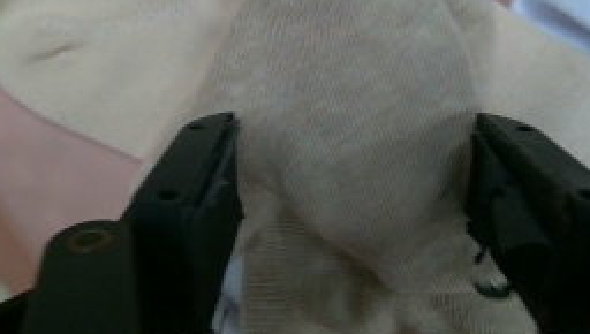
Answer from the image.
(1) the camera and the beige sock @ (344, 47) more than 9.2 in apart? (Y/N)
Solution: N
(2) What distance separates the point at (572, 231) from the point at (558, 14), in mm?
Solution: Close to 71 mm.
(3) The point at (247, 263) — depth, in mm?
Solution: The point at (247, 263) sits about 111 mm away.
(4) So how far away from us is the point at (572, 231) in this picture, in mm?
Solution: 64 mm from the camera.
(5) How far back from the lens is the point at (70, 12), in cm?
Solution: Its depth is about 11.9 cm.
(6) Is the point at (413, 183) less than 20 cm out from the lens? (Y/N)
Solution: Y
